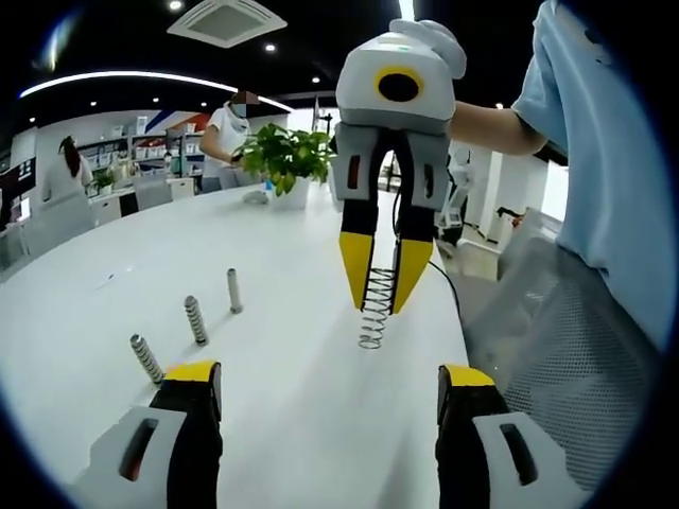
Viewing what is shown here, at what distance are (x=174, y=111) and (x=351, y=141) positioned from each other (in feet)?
21.69

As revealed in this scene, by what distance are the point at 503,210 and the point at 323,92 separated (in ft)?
15.02

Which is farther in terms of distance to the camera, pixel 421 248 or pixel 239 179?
pixel 239 179

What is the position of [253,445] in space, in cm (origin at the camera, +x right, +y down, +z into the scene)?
(-6.1, 13.7, 11.8)

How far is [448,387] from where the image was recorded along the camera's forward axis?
7.8 centimetres

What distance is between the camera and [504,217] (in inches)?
122.60

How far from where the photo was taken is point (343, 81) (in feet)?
0.34

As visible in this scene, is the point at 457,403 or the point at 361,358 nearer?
the point at 457,403

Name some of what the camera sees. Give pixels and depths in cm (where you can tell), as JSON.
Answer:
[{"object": "spring", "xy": [373, 312]}, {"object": "potted plant", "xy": [288, 159], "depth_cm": 69.4}]

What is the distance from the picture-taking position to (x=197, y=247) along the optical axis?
42.7cm

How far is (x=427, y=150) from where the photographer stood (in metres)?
0.13

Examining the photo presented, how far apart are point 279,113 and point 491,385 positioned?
6645mm

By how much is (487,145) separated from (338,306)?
0.31 metres

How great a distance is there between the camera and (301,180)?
765 millimetres

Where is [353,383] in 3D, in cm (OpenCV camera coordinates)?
(1.8, 11.3, 18.8)

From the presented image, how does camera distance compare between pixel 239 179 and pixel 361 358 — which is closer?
pixel 361 358

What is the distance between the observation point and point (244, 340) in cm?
22.1

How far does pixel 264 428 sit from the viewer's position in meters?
0.14
